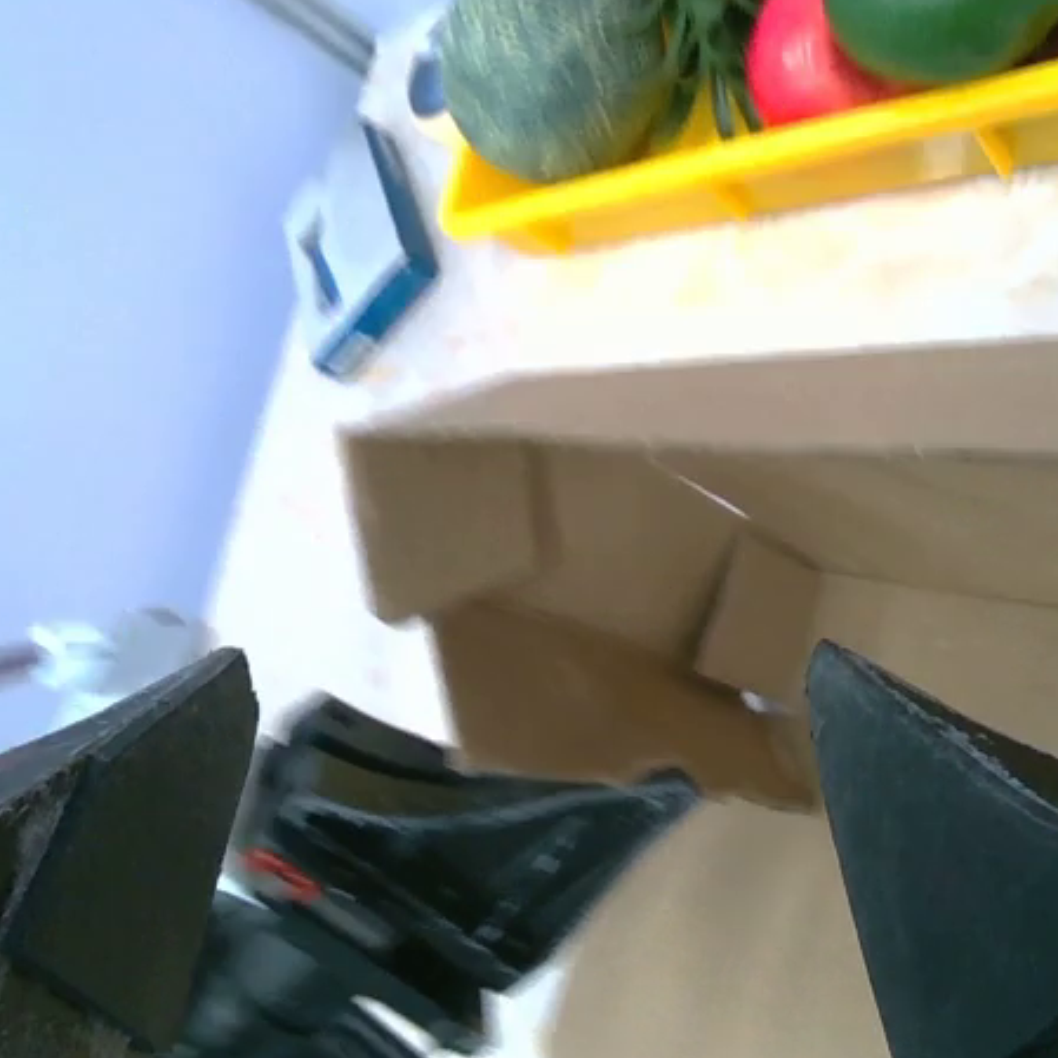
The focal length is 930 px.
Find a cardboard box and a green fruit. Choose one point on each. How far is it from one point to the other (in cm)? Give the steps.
Cardboard box: at (1056, 531), depth ~ 25.3 cm
Green fruit: at (915, 24), depth ~ 30.2 cm
Offset in the image plane ~ 16.9 cm
Depth offset = 30.2 - 25.3 = 4.9 cm
Distance = sqrt(offset in the image plane**2 + depth offset**2) = sqrt(16.9**2 + 4.9**2) = 17.6 cm
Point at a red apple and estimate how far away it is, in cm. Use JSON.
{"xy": [804, 78], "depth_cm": 36.4}
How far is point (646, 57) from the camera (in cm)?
45.9
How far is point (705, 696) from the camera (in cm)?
34.4
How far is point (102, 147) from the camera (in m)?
0.716
